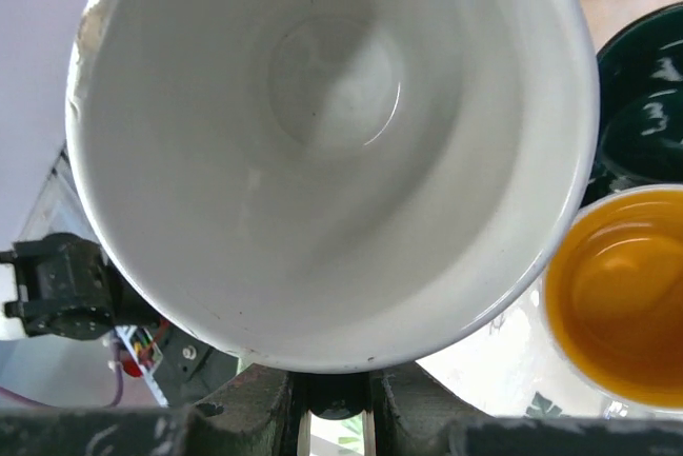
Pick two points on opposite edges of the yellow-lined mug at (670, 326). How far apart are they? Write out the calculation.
Actual size ≈ 8.6 cm
Endpoints: (670, 184), (670, 411)
Apparent size = 411 - 184 = 227 px
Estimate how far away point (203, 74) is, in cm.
10.3
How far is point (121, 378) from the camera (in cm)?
52.6
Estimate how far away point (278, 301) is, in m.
0.101
